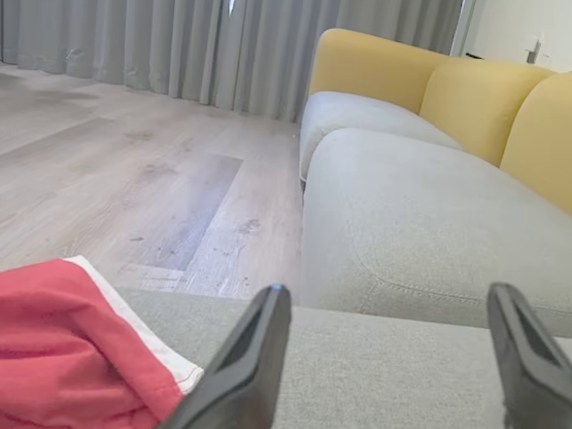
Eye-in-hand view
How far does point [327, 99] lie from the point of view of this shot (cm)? 229.9
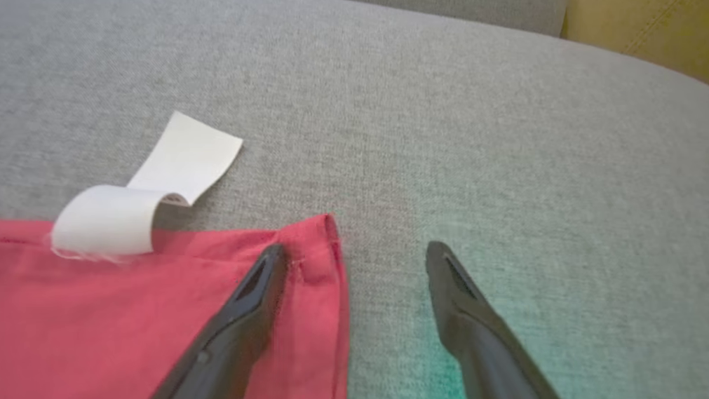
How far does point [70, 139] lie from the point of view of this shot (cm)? 11.6
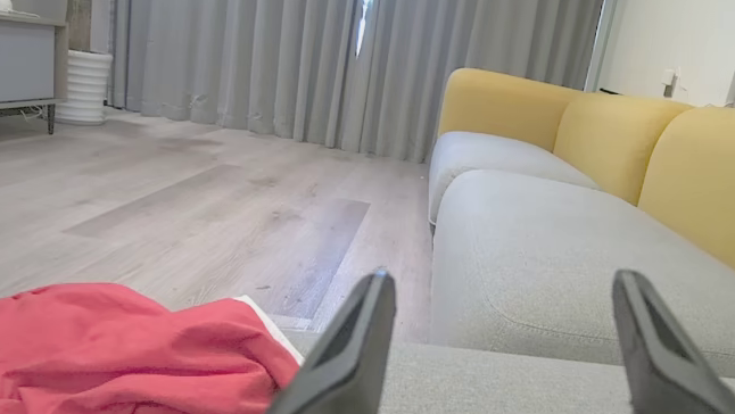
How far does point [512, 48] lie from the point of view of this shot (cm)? 354.6
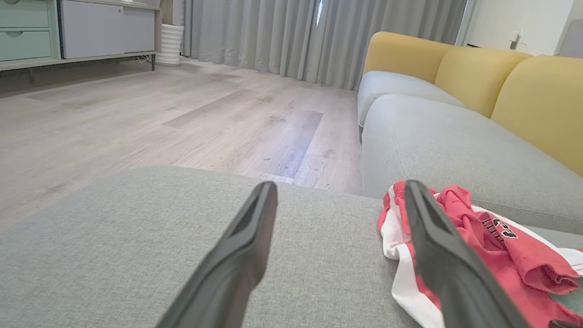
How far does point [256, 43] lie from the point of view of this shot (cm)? 363.9
